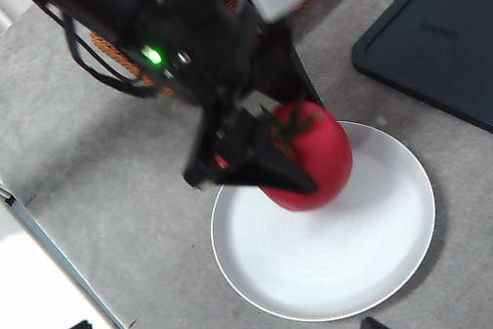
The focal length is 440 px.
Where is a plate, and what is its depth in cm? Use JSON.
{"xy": [347, 258], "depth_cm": 36.0}
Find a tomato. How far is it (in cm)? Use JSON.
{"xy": [316, 159], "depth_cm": 31.5}
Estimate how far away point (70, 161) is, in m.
0.532
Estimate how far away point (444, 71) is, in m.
0.396
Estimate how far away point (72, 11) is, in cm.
25.8
